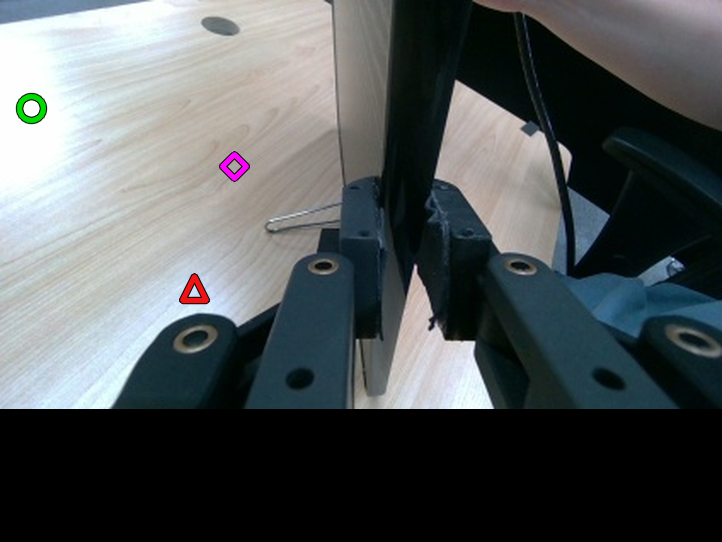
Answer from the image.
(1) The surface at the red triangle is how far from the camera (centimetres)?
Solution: The photo places the surface at the red triangle at a depth of 26.2 cm.
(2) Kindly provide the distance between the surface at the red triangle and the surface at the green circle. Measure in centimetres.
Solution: The Euclidean distance from the surface at the red triangle to the surface at the green circle measures 22.5 cm.
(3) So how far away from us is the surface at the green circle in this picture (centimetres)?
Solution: The surface at the green circle has a depth from the camera of 31.5 cm.
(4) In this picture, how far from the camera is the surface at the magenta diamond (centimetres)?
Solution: The photo places the surface at the magenta diamond at a depth of 34.6 cm.
